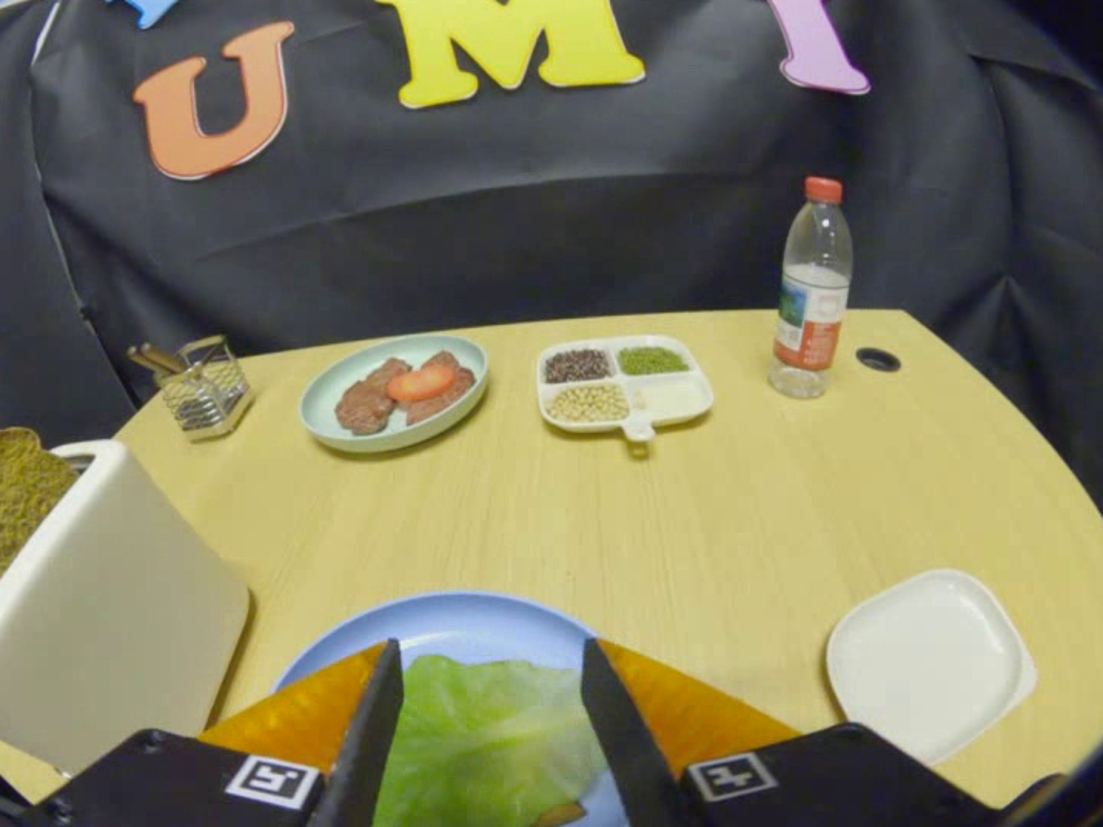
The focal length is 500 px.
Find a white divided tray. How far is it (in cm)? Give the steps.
Pixel: (627, 384)
Endpoints: (537, 395), (709, 383)
Size in pixels = sqrt((709 - 537)**2 + (395 - 383)**2) = 172 px
Actual size ~ 16.7 cm
Depth = focal length * actual size / size in pixels = 500 * 16.7 / 172 = 48.5 cm
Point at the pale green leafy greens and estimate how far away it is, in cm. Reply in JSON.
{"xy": [478, 752], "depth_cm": 18.4}
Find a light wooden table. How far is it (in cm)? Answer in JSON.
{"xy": [740, 530], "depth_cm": 30.3}
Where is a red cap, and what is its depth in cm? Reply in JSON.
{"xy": [823, 191], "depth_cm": 29.9}
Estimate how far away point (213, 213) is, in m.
0.639
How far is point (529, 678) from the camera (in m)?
0.223
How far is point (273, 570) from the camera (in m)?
0.330
